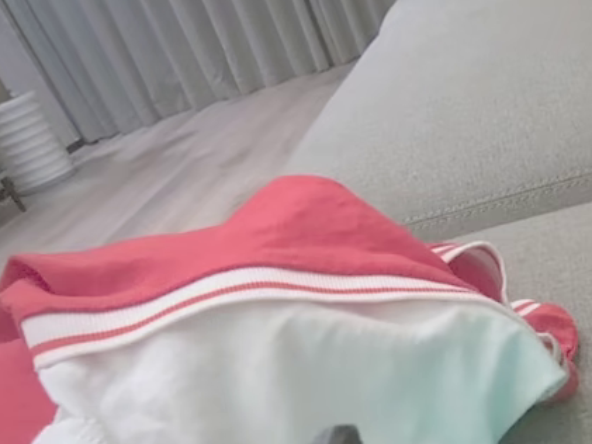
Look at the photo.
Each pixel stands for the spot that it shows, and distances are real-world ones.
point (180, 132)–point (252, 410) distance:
3.44 m
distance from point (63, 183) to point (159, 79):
0.84 m
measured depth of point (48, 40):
4.03 m
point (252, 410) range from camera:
0.18 m
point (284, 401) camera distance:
0.18 m
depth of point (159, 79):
3.99 m
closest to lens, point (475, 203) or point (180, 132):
Point (475, 203)
